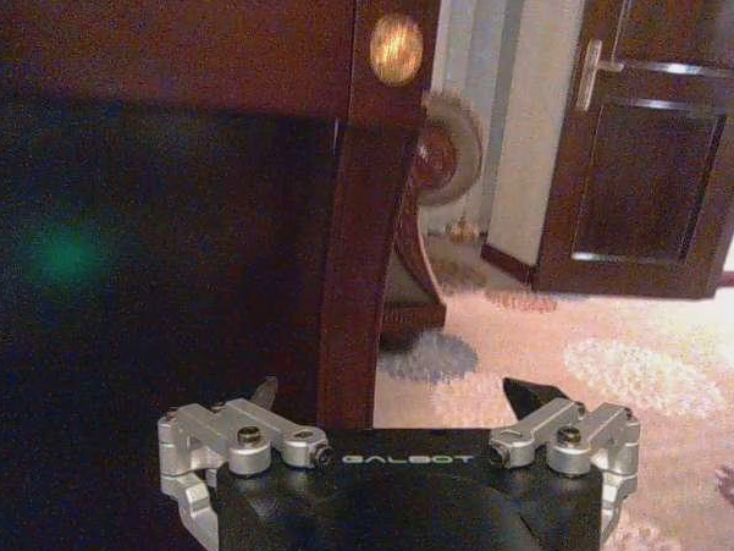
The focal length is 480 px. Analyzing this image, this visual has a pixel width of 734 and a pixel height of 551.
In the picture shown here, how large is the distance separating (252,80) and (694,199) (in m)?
2.226

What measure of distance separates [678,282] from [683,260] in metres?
0.103

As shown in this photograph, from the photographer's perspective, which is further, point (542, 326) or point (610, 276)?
point (610, 276)

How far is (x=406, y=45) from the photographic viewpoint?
1.244 ft

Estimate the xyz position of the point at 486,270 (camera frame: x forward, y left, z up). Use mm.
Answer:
(2349, -588, 24)

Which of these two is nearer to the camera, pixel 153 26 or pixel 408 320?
pixel 153 26

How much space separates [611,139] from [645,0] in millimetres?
504

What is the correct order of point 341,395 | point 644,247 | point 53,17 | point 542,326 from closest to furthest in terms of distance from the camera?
point 53,17 → point 341,395 → point 542,326 → point 644,247

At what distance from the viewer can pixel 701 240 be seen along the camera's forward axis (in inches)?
81.57

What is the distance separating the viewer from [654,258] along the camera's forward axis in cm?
207.8

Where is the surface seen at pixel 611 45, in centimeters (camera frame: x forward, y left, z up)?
(180.2, -93.0, 87.5)

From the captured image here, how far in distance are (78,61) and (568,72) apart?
6.614ft

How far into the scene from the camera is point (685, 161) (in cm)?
195.9

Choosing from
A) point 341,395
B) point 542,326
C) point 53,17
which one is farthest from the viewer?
point 542,326

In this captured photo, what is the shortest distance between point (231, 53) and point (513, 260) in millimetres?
2094

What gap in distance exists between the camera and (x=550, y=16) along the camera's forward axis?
2.043 metres

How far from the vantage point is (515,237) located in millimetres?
2290

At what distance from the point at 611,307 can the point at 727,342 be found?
0.409 metres

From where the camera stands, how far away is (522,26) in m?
2.236

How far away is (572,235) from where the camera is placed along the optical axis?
79.70 inches

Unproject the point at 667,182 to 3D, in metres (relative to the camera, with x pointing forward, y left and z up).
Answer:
(1.980, -1.257, 0.389)

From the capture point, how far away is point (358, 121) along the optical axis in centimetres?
39.5

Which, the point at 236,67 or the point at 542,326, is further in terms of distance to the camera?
the point at 542,326
